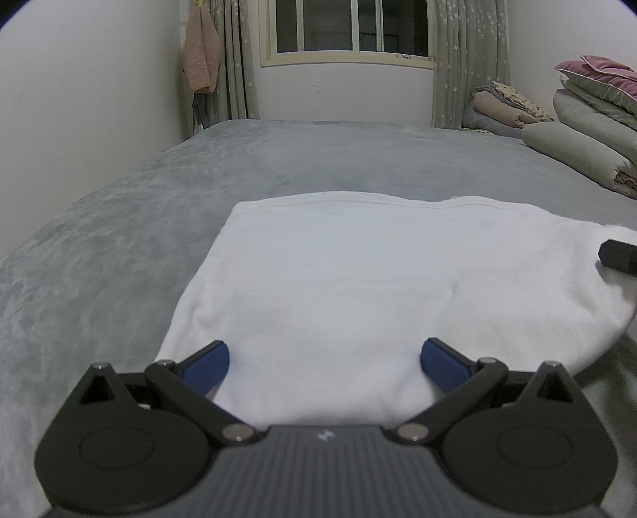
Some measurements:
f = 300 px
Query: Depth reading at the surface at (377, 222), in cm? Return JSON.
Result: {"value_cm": 24.9}
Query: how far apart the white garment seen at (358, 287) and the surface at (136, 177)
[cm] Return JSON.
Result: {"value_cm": 58.0}
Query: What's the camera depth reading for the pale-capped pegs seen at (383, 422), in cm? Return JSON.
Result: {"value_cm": null}
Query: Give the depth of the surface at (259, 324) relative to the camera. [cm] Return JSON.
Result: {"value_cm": 15.4}
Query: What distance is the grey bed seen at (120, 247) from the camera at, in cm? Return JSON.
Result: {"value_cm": 25.7}
